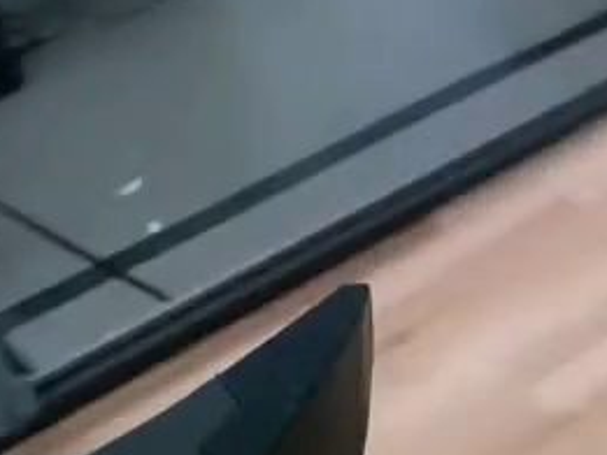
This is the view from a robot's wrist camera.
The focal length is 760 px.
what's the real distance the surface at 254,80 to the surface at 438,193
5.9 ft.
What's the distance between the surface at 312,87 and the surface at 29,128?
2.7 ft.
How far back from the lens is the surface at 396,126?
6.4 ft.
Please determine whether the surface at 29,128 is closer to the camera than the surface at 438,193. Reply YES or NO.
NO.
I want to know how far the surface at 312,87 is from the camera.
7.0 ft.
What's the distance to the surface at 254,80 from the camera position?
7.2 ft.
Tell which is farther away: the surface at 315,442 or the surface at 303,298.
The surface at 303,298.
